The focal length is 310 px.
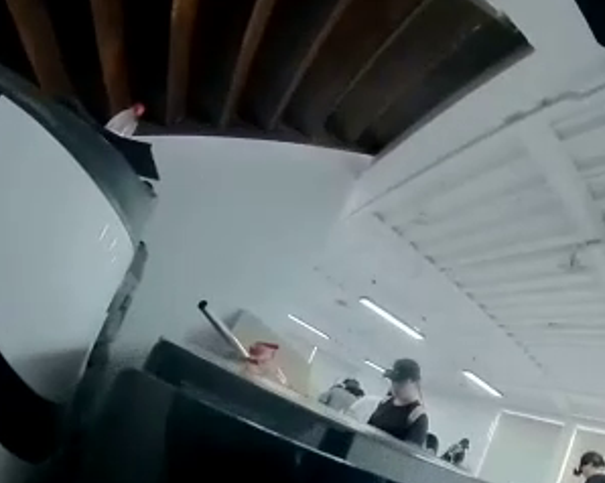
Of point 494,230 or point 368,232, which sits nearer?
point 494,230

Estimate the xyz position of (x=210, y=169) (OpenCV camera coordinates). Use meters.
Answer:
(-0.522, -0.425, 1.811)

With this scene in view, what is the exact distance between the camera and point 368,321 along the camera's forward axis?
4.96 m

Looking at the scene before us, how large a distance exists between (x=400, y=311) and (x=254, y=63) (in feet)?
12.91

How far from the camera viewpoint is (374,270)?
3.91 m

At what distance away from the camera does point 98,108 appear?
1430mm

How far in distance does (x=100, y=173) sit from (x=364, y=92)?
5.442 feet

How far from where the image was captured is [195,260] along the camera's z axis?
66.70 inches

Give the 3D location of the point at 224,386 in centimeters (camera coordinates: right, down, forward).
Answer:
(-6.7, 11.6, 23.0)

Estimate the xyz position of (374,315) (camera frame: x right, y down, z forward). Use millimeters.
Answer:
(1164, 1155, 4770)

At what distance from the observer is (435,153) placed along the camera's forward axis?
73.27 inches

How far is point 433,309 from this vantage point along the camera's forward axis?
3988 mm

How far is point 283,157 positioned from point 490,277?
8.055 ft

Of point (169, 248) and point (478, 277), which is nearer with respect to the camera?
point (169, 248)

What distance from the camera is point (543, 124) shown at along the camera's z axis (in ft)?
4.67

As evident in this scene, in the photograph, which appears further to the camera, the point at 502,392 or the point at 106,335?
the point at 502,392

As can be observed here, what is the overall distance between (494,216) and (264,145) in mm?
1823

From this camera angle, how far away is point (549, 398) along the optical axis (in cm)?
437.1

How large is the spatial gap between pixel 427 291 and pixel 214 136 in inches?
118.82

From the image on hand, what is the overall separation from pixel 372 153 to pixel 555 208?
138.0 cm

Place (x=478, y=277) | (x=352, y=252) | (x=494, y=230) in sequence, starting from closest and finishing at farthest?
(x=494, y=230) → (x=478, y=277) → (x=352, y=252)

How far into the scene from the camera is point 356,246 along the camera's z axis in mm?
3619

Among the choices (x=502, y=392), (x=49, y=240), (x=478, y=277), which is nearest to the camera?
(x=49, y=240)
